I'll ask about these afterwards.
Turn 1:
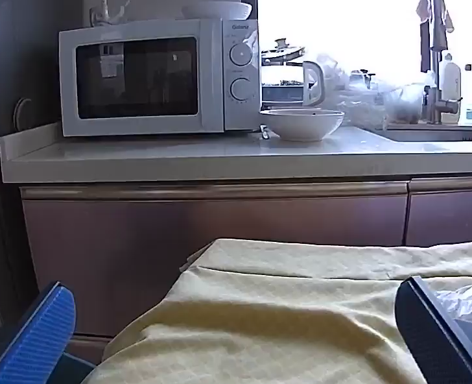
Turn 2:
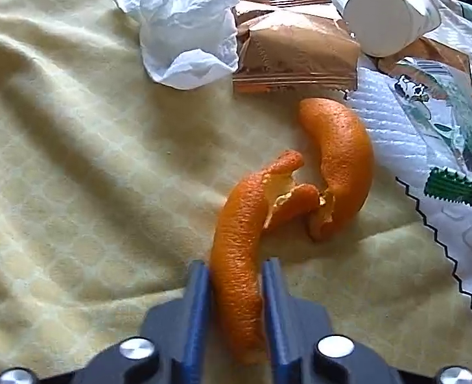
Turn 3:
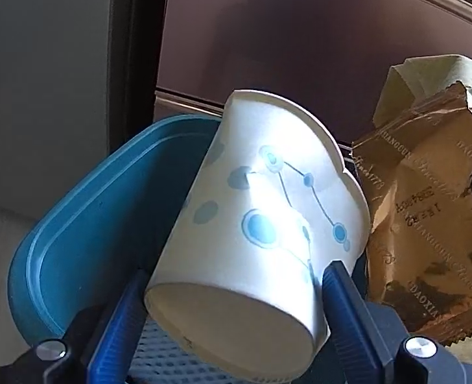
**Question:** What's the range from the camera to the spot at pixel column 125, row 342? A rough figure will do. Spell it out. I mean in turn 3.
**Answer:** nine centimetres

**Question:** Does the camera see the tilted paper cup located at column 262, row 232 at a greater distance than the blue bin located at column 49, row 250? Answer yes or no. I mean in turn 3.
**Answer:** no

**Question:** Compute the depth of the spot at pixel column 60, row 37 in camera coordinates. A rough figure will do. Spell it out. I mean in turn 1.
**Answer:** seventy-nine centimetres

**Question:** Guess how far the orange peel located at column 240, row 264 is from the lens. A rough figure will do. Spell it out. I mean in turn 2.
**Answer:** twelve centimetres

